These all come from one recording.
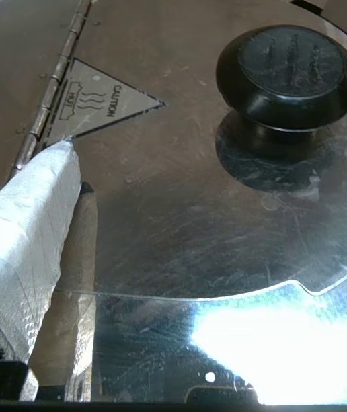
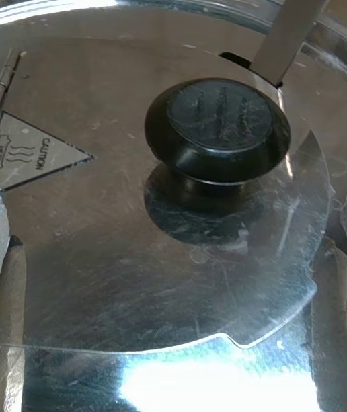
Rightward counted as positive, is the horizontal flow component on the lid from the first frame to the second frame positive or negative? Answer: negative
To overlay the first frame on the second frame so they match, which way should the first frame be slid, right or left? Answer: left
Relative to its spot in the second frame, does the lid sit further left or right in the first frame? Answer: right
